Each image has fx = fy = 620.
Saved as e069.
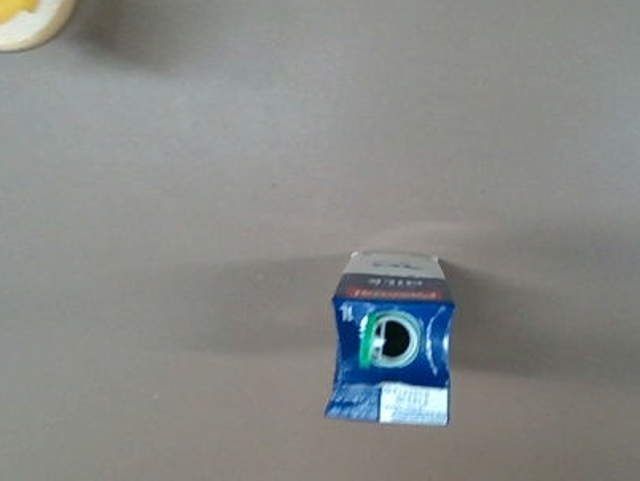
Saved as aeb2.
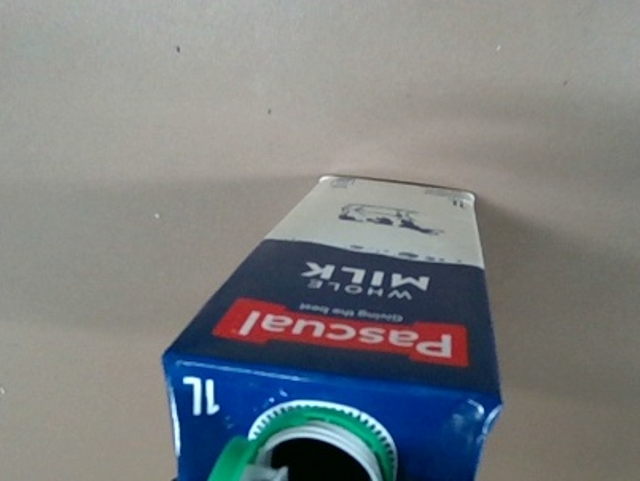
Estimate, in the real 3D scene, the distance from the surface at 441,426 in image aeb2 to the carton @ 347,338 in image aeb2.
3.0 cm
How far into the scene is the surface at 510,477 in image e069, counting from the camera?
55.6 cm
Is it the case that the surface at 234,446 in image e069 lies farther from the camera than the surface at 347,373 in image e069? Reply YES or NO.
YES
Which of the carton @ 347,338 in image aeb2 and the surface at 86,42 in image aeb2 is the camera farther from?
the surface at 86,42 in image aeb2
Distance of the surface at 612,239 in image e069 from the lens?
51.8 cm
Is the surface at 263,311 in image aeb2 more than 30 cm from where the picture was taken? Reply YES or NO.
NO
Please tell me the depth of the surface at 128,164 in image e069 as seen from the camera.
55.9 cm
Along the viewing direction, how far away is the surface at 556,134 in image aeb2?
28.9 cm
